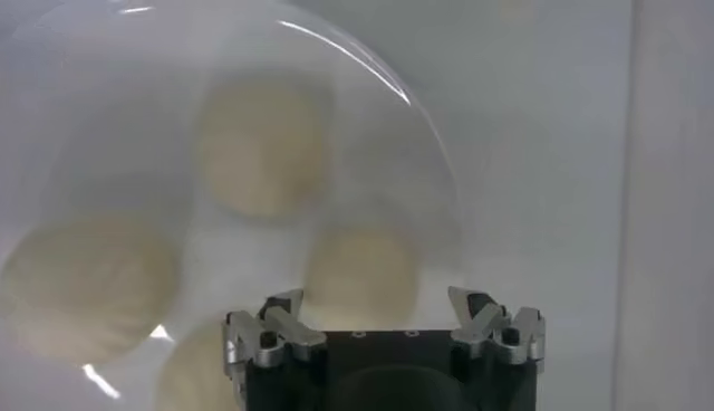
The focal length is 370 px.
Operator: The surface at x=200, y=38 is how far from the bun near x=363, y=274? Round it.
Robot: 18 centimetres
Operator: The surface at x=695, y=362 is how far from the surface at x=270, y=248? Round it.
Robot: 33 centimetres
Operator: The surface at x=31, y=257 is how far from the surface at x=223, y=111? Round it.
Robot: 13 centimetres
Operator: The surface at x=12, y=220 is how far from the surface at x=29, y=208? Round it.
Robot: 1 centimetre
Operator: distance camera the surface at x=223, y=111
Round it.
Robot: 23 centimetres
Operator: Tell me the distance from the viewpoint to the bun near x=363, y=274. Round it.
Robot: 26 centimetres
Operator: Tell me if the surface at x=695, y=362 is farther away than the surface at x=29, y=208.
Robot: yep
